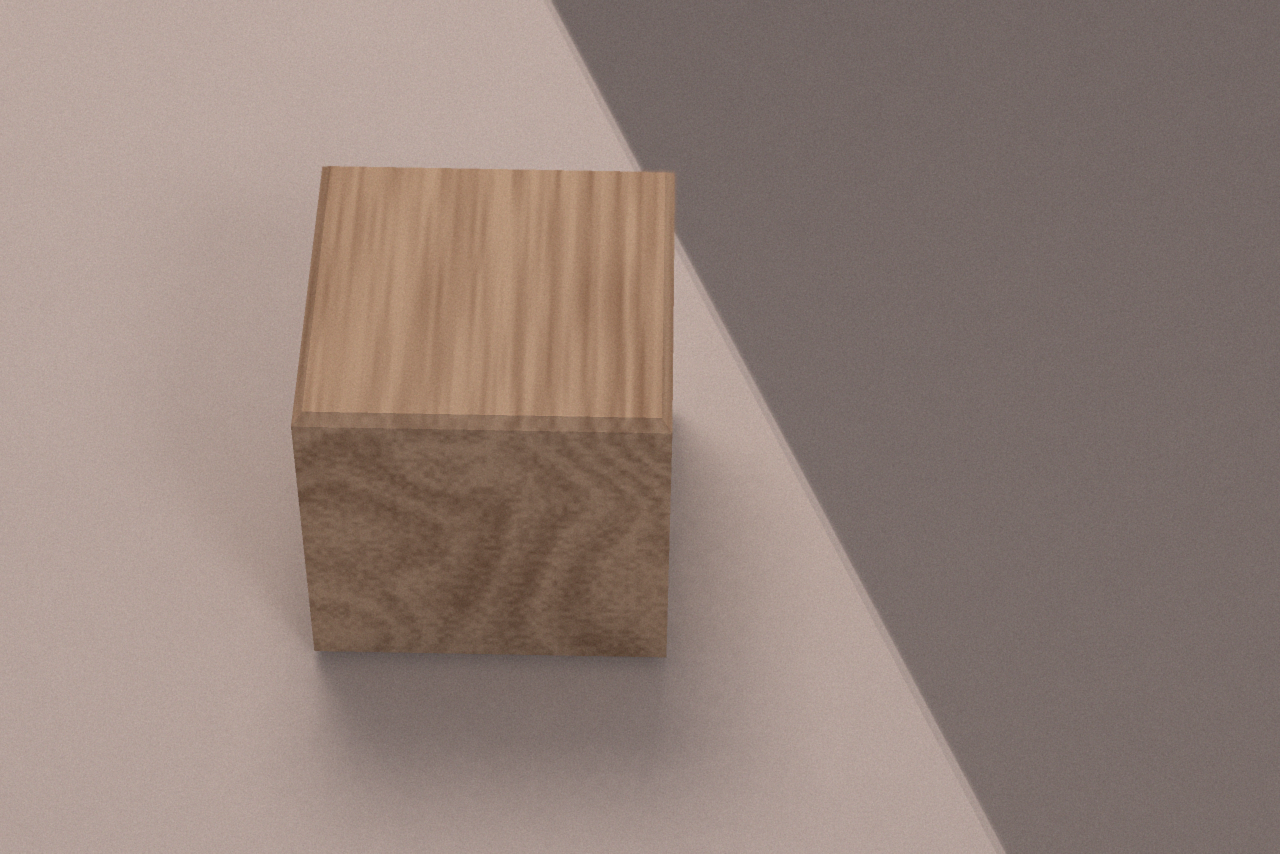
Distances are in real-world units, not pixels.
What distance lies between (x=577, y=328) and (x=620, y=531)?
2.8cm

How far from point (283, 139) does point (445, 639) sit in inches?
4.36

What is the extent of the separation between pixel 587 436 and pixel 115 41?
0.524 ft

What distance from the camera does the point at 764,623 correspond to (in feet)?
1.457

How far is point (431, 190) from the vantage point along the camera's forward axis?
432 millimetres

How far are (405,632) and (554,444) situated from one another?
0.145ft

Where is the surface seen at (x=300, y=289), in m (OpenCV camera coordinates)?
(-0.052, -0.021, 0.488)

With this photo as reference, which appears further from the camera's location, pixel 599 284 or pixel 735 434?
pixel 735 434

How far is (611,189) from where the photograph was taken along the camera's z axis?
433 mm

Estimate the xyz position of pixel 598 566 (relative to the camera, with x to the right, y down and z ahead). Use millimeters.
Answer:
(-6, 19, 424)

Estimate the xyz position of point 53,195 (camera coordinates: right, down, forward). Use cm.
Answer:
(-9.3, -3.7, 50.1)

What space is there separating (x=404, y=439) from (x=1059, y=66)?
1579mm

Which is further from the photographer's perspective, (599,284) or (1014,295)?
(1014,295)

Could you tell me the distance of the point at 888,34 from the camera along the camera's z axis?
6.434ft

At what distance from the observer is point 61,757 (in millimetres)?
427

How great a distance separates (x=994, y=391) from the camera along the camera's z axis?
1757 mm

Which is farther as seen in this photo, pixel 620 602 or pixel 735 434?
pixel 735 434

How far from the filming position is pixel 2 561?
1.478ft

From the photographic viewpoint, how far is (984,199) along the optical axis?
1862mm

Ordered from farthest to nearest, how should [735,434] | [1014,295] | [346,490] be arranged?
1. [1014,295]
2. [735,434]
3. [346,490]

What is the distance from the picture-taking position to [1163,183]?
6.144 feet

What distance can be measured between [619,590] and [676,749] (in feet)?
0.075

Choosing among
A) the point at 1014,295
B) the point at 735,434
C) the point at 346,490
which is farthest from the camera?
the point at 1014,295
